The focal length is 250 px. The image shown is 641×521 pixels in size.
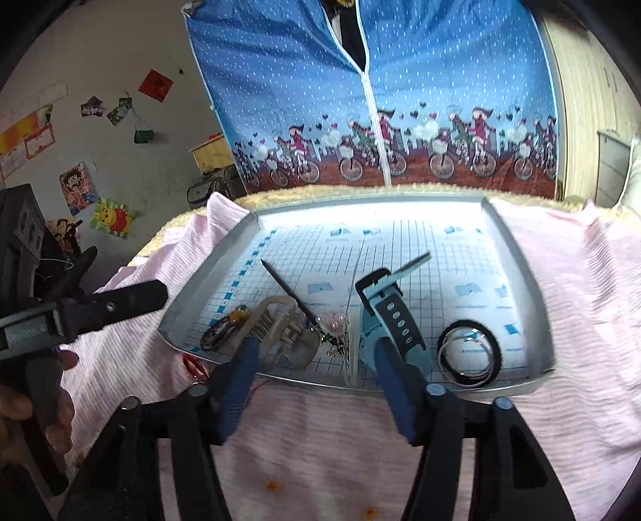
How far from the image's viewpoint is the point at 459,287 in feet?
0.66

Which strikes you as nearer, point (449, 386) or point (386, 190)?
point (449, 386)

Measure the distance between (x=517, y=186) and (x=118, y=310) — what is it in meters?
1.10

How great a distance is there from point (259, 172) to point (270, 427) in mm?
1172

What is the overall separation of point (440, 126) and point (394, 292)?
0.84m

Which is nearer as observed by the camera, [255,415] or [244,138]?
[255,415]

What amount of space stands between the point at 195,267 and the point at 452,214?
36.9 centimetres

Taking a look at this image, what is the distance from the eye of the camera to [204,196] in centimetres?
119.2

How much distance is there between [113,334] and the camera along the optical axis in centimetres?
22.3

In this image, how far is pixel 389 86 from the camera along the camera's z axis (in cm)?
63.5

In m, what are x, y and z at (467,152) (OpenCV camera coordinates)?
(0.539, -0.453, 0.672)

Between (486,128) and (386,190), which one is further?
(486,128)

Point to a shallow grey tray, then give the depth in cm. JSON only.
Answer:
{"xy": [517, 257], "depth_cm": 17.2}

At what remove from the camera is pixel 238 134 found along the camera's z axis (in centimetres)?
99.8

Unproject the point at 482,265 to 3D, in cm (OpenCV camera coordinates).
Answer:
(16.8, -1.4, 21.0)

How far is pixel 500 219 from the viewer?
210mm

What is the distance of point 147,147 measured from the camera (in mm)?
1555

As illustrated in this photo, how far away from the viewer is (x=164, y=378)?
19.4 centimetres

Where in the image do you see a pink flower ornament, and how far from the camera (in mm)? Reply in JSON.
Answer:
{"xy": [335, 325], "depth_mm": 191}

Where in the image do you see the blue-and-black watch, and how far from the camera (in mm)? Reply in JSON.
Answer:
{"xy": [395, 317], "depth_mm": 134}
